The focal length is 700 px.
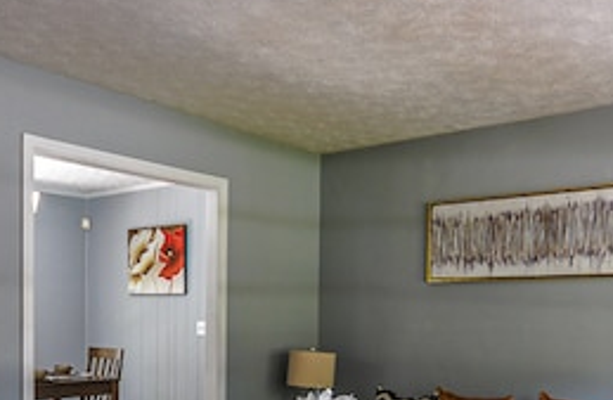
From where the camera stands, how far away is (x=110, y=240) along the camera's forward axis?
23.2ft

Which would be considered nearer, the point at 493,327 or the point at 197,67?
the point at 197,67

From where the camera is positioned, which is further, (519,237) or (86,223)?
(86,223)

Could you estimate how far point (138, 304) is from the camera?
6730mm

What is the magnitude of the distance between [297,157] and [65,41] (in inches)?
86.1

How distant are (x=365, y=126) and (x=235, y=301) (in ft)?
4.61

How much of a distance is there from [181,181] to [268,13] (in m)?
1.64

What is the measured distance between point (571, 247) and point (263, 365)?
215 cm

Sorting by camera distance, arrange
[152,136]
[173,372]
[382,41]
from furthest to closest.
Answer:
[173,372] > [152,136] > [382,41]

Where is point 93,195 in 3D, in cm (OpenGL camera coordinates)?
(-214, 1, -721)

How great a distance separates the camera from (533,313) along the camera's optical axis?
163 inches

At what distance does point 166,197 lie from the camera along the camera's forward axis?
659 centimetres

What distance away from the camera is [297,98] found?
3.99 m

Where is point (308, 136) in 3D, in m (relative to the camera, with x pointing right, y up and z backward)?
(0.02, 0.40, -4.81)

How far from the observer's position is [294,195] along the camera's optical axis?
513cm

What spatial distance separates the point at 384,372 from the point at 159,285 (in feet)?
8.67

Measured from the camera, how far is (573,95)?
12.6 ft

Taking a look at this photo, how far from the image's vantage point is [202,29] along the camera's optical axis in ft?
10.1

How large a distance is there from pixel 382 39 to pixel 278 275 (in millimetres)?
2203

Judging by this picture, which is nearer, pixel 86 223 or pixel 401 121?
pixel 401 121

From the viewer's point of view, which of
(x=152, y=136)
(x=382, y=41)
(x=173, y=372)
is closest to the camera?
(x=382, y=41)

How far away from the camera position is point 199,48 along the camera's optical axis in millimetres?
3300

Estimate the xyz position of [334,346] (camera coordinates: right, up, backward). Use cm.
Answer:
(21, -109, -504)
